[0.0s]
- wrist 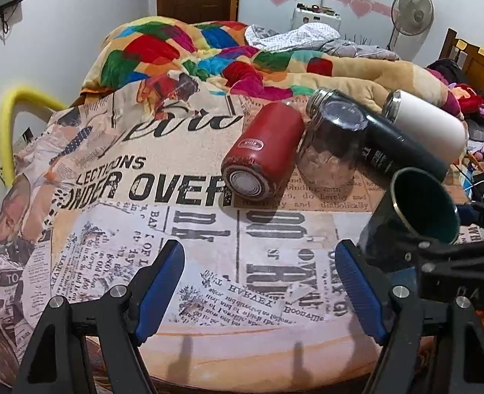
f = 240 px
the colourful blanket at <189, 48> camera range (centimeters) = 68.1
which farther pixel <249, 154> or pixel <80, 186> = pixel <80, 186>
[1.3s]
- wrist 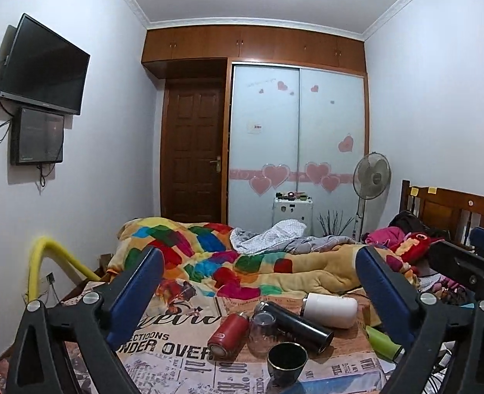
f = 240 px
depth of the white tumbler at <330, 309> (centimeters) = 49.9
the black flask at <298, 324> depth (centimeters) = 47.3
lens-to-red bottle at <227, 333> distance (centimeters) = 45.0
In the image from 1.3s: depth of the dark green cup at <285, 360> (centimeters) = 37.4
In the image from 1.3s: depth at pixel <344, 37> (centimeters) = 208.7
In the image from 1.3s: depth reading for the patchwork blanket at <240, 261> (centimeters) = 107.8
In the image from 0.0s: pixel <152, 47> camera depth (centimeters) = 56.3
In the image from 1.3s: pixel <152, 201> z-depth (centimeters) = 300.0
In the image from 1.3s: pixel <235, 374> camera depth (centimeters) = 39.2
